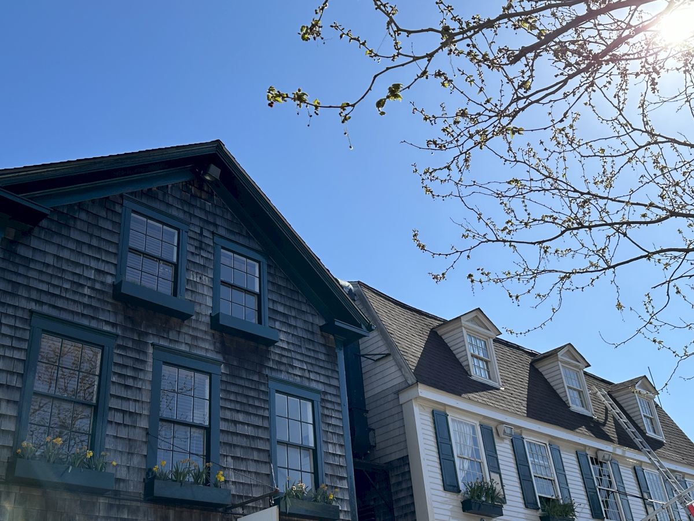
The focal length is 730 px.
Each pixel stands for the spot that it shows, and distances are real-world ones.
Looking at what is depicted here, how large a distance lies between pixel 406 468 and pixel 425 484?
0.65 m

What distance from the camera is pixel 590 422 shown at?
21.5 m

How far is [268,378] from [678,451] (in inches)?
707

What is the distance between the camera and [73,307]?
1055cm

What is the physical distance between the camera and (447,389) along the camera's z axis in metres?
16.7

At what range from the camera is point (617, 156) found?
28.3 ft

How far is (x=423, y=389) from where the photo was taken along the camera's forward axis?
15.8 metres

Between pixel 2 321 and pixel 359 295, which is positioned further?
pixel 359 295

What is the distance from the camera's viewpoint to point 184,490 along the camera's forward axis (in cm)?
1030

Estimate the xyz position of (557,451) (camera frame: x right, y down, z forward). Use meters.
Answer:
(5.47, 4.98, 18.98)

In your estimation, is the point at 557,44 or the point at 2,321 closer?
the point at 557,44

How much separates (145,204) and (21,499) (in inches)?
209

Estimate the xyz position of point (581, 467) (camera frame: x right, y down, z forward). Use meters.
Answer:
(6.28, 5.53, 19.52)

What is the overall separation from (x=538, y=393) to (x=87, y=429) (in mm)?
14115

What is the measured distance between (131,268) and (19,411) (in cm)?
316

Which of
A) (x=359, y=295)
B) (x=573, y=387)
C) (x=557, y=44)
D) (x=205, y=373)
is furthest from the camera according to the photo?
(x=573, y=387)

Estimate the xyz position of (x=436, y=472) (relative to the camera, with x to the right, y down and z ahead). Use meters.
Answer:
(1.86, 4.42, 15.21)

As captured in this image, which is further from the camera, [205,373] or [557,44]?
[205,373]

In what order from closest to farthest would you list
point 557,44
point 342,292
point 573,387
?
point 557,44
point 342,292
point 573,387

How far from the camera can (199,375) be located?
11.8 m

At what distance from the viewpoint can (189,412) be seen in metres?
11.3

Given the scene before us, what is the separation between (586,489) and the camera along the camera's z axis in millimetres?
19203

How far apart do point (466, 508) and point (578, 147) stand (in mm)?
9019
